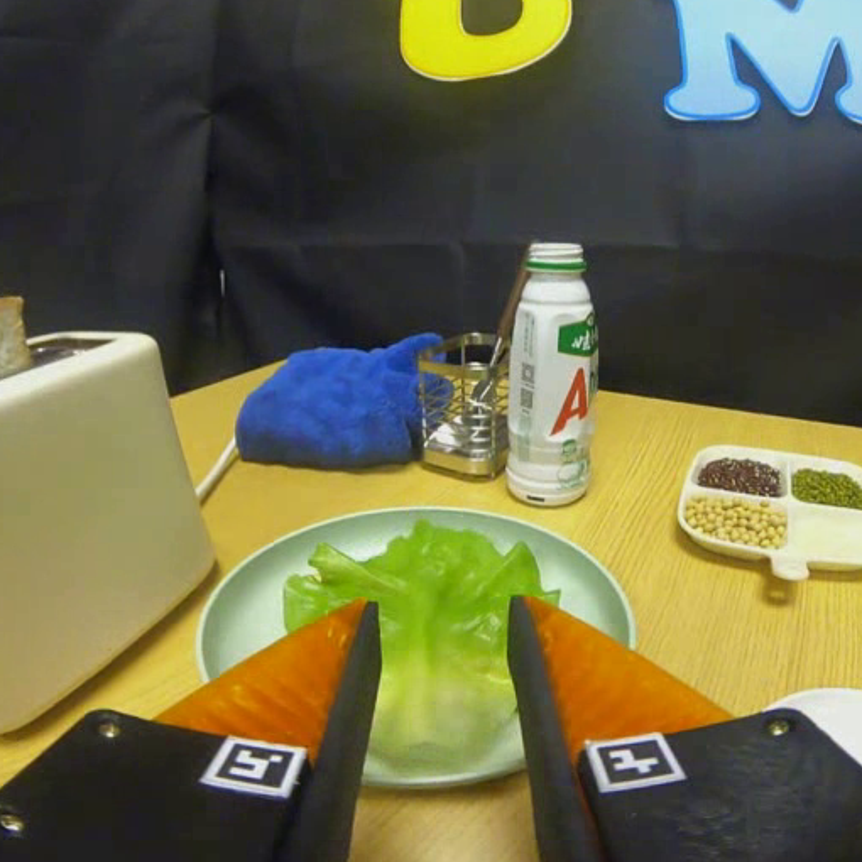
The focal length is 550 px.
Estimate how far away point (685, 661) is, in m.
0.223
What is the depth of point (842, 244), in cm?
47.2
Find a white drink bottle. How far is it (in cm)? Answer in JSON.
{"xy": [551, 330], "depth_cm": 35.3}
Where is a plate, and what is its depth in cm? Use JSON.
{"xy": [244, 609], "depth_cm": 25.0}
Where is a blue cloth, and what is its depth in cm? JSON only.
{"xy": [335, 411], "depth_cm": 46.9}
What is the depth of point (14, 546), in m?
0.166
